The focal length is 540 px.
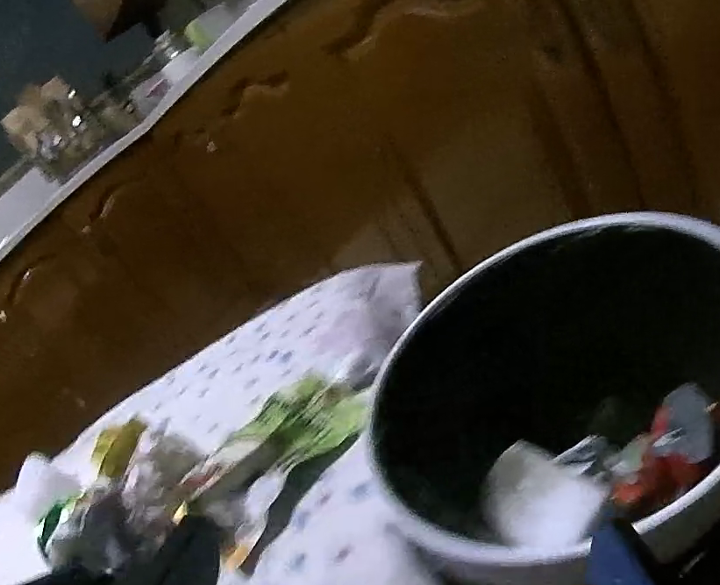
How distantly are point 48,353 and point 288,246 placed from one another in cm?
76.6

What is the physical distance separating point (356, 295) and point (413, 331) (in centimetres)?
14.7

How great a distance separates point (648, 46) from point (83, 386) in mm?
1561

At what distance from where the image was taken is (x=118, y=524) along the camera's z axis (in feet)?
0.914

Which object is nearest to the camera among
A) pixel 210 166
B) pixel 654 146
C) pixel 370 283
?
pixel 370 283

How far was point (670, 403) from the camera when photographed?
280mm

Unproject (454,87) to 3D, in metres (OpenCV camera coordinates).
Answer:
(0.115, -0.266, 0.653)

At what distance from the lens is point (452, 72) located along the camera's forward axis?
63.6 cm

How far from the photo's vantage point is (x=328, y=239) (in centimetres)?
120.8

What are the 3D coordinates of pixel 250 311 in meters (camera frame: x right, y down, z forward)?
(-0.355, 0.057, 1.732)

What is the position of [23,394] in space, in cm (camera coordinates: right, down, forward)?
(-98.2, 25.2, 133.1)

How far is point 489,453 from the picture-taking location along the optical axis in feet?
0.977

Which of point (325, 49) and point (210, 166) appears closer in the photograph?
point (325, 49)

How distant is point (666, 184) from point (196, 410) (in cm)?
53.2

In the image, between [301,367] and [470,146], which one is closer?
[301,367]

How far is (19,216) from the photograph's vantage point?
5.509ft

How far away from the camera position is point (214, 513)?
26.8cm

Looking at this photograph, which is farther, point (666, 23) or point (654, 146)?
point (654, 146)

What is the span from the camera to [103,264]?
1459 millimetres

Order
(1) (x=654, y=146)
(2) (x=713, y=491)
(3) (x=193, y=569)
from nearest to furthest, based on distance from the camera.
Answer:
1. (3) (x=193, y=569)
2. (2) (x=713, y=491)
3. (1) (x=654, y=146)

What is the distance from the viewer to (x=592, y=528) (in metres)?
0.208

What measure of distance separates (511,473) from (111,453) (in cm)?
29.2

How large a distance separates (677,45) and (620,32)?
0.059m
